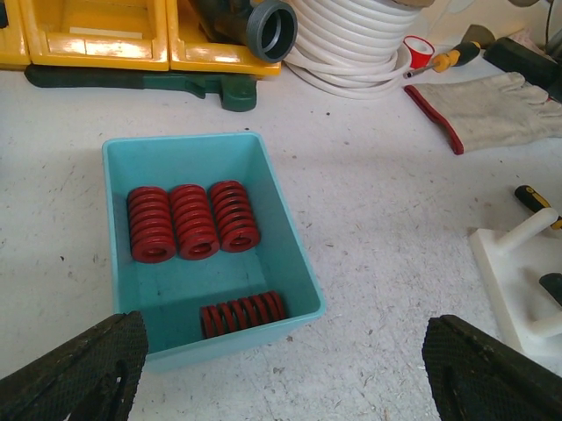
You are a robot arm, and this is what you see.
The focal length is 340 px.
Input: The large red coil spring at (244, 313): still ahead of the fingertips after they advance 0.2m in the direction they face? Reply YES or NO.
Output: NO
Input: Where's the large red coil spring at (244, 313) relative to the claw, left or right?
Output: Left, I think.
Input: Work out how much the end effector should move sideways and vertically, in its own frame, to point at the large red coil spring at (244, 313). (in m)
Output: You'd move 0.030m to the left and 0.086m down.
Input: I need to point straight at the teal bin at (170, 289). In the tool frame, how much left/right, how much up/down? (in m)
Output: You'd move 0.085m to the left and 0.083m down.
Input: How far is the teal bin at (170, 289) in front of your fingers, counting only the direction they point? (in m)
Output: 0.125m forward.
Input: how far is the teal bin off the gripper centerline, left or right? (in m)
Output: Around 0.085m to the left.
